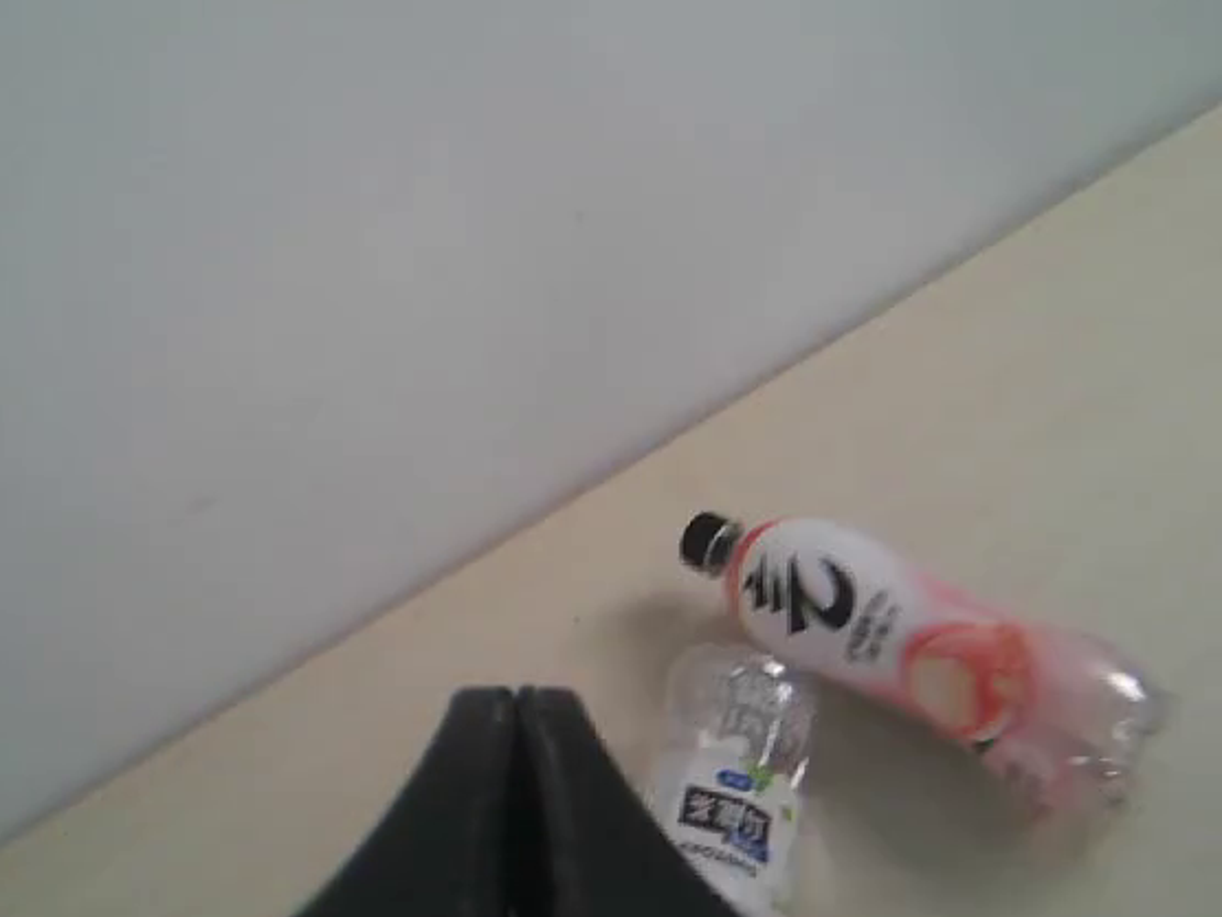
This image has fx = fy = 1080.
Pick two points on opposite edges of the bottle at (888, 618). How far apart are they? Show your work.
Physical size ~ 20.1 cm
Opposite edges: (711, 513), (1134, 764)
Size in the image = sqrt((1134 - 711)**2 + (764 - 513)**2) = 492 px
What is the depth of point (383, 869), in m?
0.080
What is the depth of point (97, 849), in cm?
54.6
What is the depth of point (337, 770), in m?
0.539
